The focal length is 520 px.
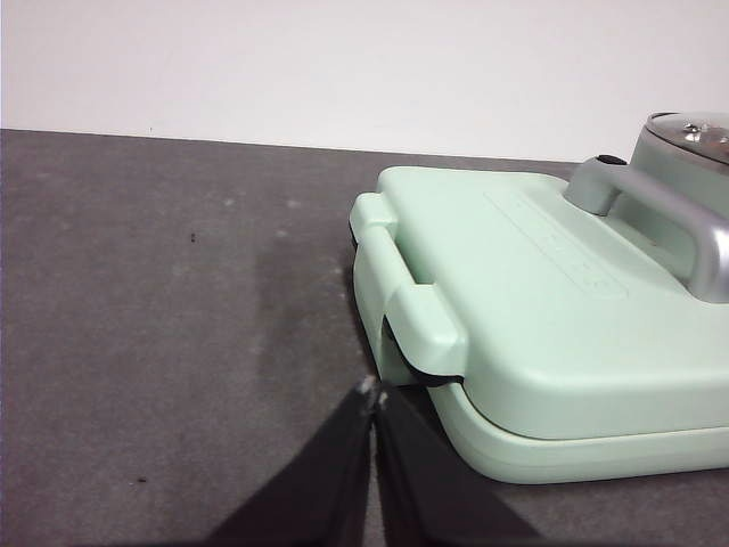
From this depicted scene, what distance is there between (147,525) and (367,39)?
0.60m

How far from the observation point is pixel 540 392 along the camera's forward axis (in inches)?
8.15

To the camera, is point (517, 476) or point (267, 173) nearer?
point (517, 476)

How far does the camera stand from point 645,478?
0.28 metres

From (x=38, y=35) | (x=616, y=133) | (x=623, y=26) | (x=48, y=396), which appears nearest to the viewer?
(x=48, y=396)

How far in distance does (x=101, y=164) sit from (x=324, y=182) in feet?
0.79

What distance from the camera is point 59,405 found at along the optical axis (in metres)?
0.27

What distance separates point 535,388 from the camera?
207 millimetres

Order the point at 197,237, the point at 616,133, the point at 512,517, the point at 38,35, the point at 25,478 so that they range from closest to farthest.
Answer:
the point at 512,517, the point at 25,478, the point at 197,237, the point at 38,35, the point at 616,133

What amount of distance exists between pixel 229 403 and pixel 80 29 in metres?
0.53

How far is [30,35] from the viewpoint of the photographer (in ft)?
1.90

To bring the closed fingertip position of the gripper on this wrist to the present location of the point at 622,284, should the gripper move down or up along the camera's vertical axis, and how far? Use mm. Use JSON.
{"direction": "up", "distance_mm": 24}

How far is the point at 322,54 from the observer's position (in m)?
0.66

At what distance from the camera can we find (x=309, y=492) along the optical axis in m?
0.08

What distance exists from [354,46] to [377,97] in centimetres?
7.1

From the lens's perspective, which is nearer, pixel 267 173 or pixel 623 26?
pixel 267 173

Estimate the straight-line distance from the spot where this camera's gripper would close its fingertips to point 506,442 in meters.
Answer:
0.12

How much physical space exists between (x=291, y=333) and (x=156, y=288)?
10.7 cm

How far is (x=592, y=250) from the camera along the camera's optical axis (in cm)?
31.3

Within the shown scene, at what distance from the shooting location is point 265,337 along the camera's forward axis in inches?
13.40

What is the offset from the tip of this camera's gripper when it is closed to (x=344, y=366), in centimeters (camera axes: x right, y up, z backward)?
(-1.9, -2.9, -20.3)

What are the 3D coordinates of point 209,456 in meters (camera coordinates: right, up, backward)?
(-0.081, -0.090, -0.257)

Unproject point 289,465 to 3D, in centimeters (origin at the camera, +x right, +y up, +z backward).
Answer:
(-1.3, -3.1, -8.3)

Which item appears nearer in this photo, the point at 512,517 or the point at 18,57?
the point at 512,517

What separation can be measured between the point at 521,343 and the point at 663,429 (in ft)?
0.25

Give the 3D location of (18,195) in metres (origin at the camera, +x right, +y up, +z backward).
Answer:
(-0.325, 0.072, -0.477)

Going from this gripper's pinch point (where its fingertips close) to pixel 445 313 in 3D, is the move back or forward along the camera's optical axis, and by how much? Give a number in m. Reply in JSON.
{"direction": "forward", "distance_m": 0.124}
